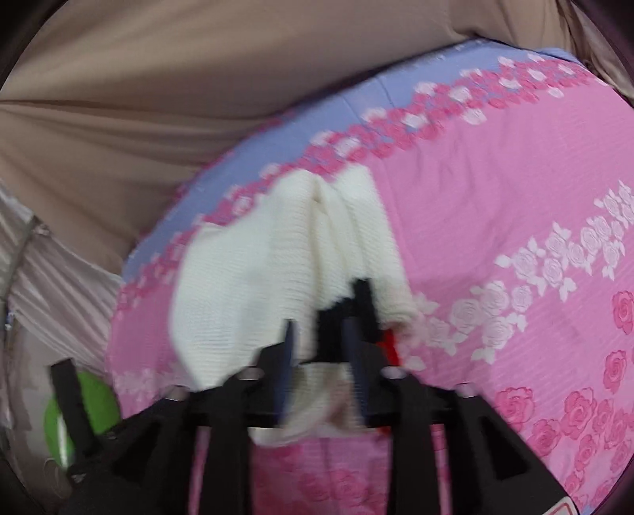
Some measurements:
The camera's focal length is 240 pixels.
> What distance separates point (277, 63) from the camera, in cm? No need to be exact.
approx. 33 centimeters
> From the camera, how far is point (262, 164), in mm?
approx. 415 millimeters
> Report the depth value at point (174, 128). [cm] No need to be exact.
approx. 44 centimeters
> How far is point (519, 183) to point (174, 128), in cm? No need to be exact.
approx. 66 centimeters
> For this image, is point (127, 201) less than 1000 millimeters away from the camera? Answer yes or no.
yes
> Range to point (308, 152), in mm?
approx. 356 millimeters
